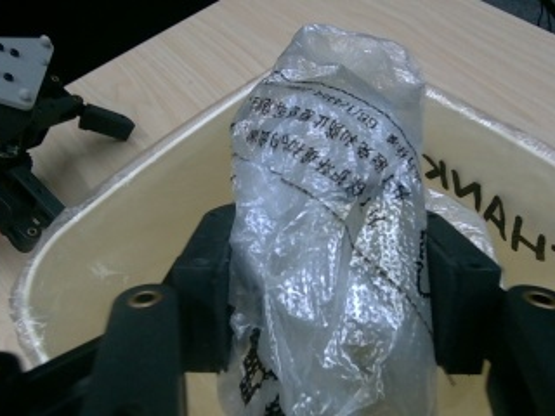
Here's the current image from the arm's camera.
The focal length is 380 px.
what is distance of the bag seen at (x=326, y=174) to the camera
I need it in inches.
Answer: 3.2 inches
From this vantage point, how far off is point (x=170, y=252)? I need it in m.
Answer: 0.170 meters
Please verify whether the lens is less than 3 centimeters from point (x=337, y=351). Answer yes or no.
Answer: no
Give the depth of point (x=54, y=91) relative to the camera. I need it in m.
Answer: 0.292 meters
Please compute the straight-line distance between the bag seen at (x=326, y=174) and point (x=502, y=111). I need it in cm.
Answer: 31.2 centimeters
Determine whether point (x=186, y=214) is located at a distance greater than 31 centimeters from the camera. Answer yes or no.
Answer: no
